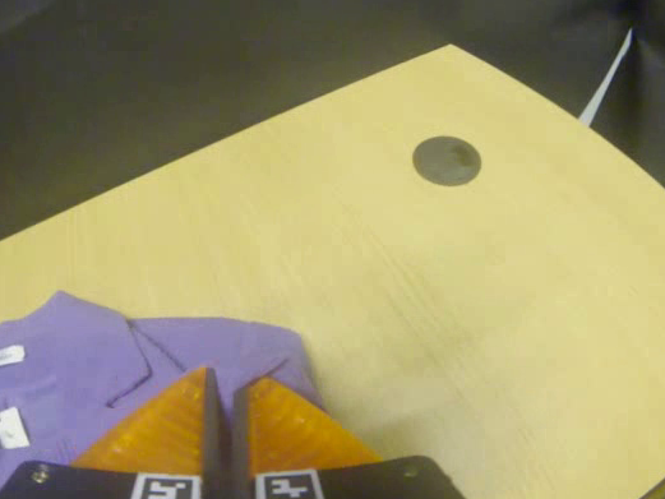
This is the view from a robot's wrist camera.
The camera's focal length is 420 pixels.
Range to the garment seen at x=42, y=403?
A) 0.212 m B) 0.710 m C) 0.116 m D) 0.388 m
A) 0.212 m

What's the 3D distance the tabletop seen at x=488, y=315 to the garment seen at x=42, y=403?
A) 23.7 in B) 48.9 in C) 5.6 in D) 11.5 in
D) 11.5 in

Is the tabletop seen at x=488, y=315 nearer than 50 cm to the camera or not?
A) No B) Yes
B) Yes

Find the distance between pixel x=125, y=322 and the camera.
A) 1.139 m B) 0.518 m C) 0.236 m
C) 0.236 m

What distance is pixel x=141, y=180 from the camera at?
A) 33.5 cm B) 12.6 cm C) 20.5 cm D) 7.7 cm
A) 33.5 cm

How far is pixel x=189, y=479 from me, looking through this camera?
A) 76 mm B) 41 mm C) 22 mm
A) 76 mm

